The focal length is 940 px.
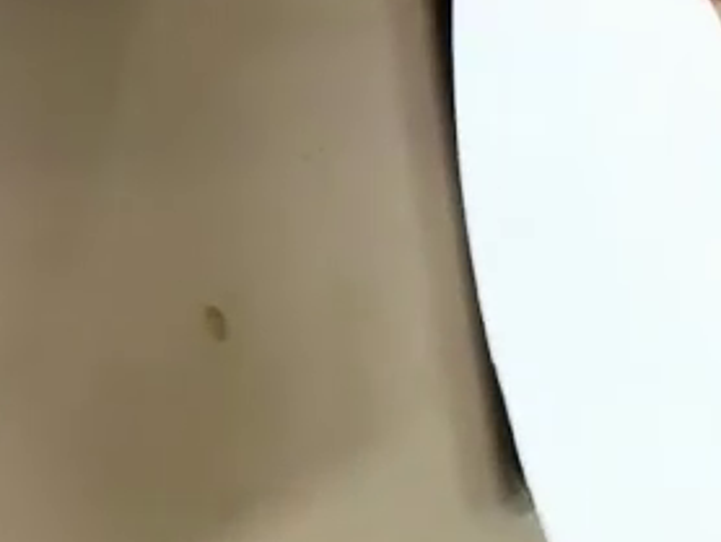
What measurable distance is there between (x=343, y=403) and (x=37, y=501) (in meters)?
0.180

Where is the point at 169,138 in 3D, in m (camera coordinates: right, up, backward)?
(-0.082, 0.056, -0.395)

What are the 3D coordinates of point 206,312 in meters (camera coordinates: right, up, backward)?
(-0.068, -0.018, -0.407)

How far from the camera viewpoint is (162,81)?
0.390 meters

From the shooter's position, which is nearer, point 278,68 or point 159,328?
point 159,328

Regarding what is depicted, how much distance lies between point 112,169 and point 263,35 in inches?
4.32

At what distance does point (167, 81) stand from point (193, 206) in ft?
0.179

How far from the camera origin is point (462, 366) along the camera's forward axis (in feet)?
1.829

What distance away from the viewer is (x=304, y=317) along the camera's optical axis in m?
0.454

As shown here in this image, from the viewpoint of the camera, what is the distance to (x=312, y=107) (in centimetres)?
46.2

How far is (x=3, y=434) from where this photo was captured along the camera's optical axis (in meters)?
0.328

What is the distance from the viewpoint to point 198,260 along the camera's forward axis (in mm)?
405

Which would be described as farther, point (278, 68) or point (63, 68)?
point (278, 68)

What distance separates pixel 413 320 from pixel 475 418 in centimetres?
8.8

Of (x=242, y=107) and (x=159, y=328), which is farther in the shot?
(x=242, y=107)

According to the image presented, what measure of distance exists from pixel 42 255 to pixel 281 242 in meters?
0.130

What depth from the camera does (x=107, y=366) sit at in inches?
14.38

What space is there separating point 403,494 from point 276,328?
0.132 m

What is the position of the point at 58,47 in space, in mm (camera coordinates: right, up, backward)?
(-121, 86, -350)

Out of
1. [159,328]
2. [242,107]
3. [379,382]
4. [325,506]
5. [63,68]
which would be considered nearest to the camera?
[63,68]

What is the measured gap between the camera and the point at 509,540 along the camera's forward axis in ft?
1.928

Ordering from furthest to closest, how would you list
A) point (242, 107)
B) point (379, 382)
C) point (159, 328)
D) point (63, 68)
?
point (379, 382), point (242, 107), point (159, 328), point (63, 68)

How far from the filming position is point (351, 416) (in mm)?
477
